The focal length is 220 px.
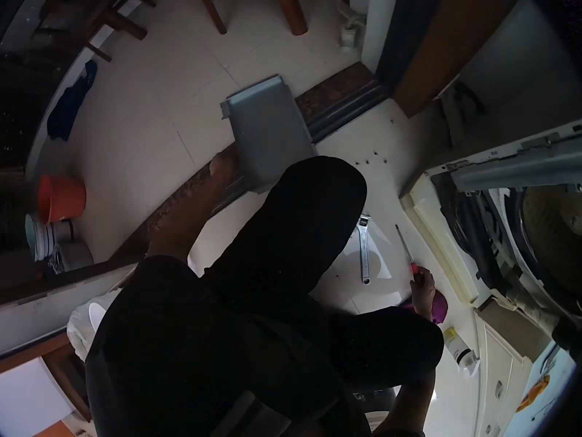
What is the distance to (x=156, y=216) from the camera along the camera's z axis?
73.3 centimetres

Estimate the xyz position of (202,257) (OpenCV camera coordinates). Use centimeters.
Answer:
(-28.4, 12.8, 67.1)

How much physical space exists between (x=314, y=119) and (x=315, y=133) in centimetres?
4.9

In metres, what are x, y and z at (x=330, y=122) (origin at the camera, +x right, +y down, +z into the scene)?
(0.126, -0.289, 0.625)

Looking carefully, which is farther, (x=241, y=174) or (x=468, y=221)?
(x=241, y=174)

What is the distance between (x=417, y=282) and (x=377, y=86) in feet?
1.988

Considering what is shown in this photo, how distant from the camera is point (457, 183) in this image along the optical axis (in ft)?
1.296

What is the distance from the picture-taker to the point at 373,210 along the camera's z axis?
0.621 metres

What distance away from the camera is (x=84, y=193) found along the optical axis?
87.4cm

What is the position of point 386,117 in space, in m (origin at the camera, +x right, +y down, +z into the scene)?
(0.301, -0.302, 0.591)

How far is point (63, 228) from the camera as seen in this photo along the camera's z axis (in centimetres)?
73.4

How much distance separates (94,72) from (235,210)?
142.5 cm

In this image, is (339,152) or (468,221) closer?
(468,221)

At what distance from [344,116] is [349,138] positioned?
0.075 m

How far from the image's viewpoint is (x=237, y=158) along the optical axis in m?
0.687

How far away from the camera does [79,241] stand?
831 millimetres

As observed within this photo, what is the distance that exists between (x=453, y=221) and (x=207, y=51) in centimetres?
105.9

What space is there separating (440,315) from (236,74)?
111.4 cm

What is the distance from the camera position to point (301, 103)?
647mm

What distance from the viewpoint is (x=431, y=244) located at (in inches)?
22.65
